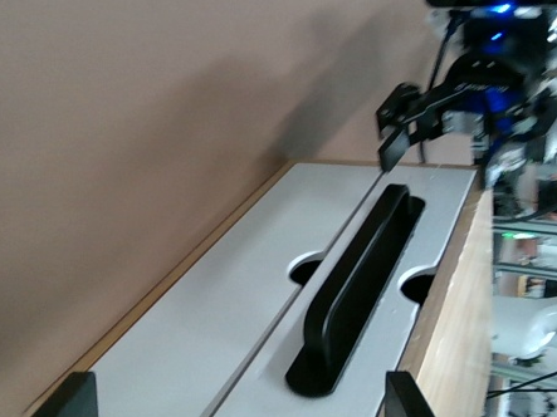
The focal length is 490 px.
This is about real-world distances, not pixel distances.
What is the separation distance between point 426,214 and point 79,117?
0.857 feet

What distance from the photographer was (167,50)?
36.3 cm

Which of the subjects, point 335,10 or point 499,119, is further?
point 335,10

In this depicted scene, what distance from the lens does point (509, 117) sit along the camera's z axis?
16.58 inches

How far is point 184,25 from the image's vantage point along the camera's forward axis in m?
0.377

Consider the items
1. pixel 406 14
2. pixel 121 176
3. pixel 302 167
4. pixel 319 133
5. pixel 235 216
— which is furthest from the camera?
pixel 406 14

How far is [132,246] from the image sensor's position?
352 millimetres

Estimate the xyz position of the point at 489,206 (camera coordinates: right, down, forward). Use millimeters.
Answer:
(185, -2, 427)

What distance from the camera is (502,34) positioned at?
42.7cm

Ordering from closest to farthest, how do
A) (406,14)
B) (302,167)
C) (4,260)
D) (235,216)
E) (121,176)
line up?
(4,260)
(121,176)
(235,216)
(302,167)
(406,14)

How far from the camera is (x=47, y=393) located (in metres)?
0.303

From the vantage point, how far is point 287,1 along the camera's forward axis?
50.5cm

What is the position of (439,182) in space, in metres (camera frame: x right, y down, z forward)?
(0.138, -0.022, 0.418)

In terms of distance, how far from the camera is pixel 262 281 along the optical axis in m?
0.362

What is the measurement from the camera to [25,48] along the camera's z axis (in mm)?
269

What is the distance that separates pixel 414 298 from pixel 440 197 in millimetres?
115

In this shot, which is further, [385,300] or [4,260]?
[385,300]

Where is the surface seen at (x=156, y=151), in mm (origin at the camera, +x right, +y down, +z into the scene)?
(-92, -43, 364)

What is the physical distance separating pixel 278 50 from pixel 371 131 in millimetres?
296

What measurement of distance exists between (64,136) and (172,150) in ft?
0.317

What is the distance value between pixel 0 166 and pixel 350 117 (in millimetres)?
493

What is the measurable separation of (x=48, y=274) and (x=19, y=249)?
2.6cm
